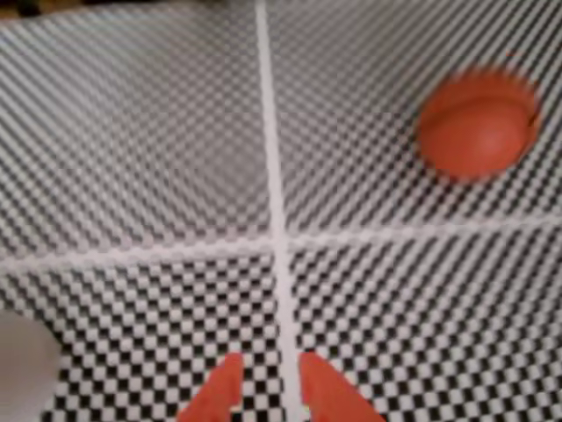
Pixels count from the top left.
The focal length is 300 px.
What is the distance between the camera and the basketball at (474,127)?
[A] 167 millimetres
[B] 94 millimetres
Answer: [A]
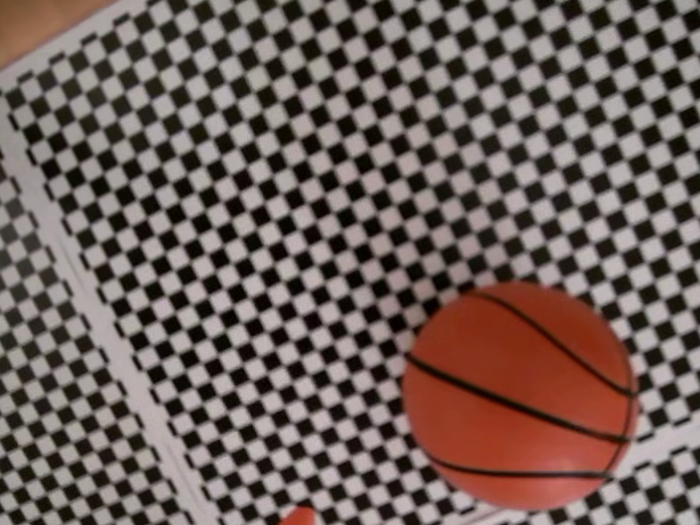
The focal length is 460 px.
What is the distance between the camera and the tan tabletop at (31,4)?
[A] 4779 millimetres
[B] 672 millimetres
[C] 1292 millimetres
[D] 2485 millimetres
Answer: [B]
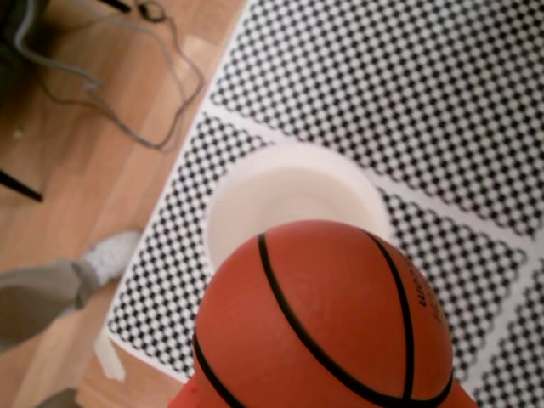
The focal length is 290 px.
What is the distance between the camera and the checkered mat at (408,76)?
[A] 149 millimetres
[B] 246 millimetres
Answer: [B]
